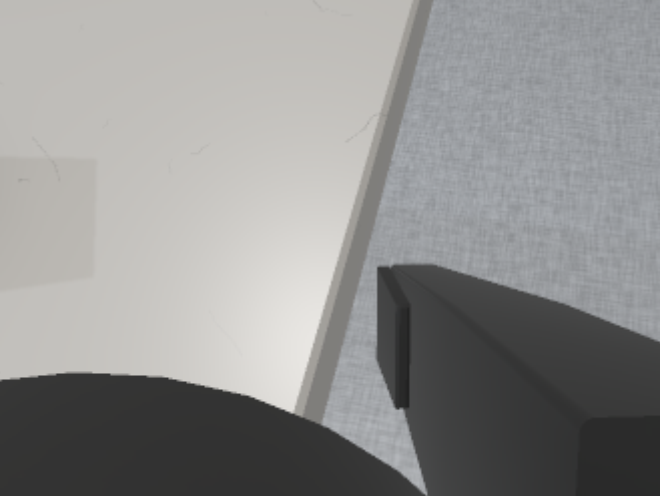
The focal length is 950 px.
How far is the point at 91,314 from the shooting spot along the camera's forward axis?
0.26 m

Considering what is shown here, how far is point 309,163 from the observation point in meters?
0.29

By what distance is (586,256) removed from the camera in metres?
1.25

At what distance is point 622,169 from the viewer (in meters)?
1.35

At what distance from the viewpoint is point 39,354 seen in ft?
0.83
